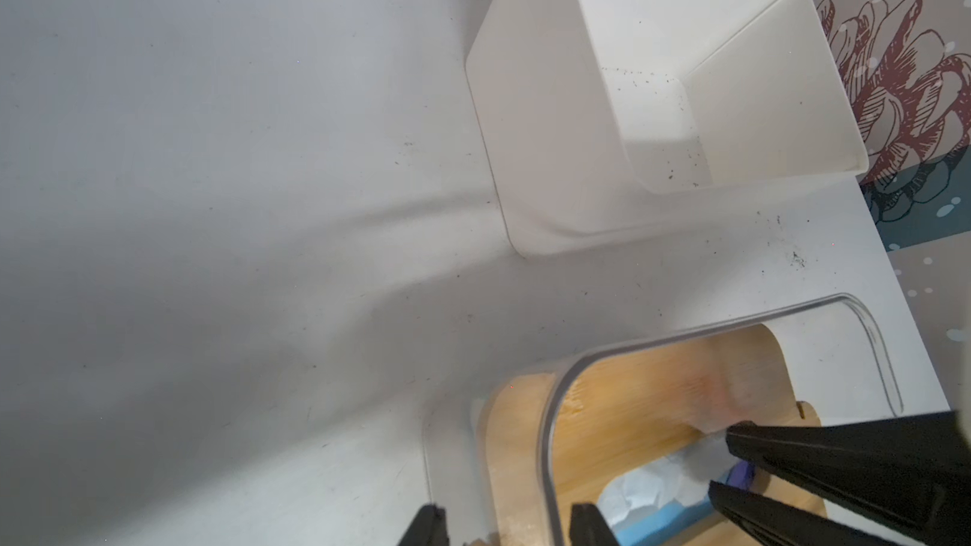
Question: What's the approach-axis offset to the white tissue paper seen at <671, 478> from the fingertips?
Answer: The remaining forward travel before the fingers are even with the white tissue paper seen at <671, 478> is 4.9 centimetres.

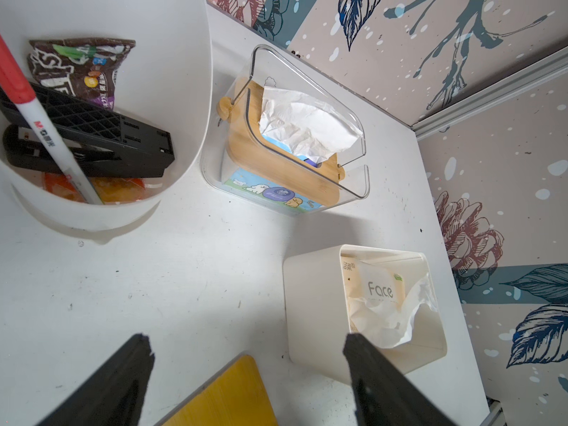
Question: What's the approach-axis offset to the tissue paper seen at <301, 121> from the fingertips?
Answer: The remaining forward travel before the fingers are even with the tissue paper seen at <301, 121> is 21.0 centimetres.

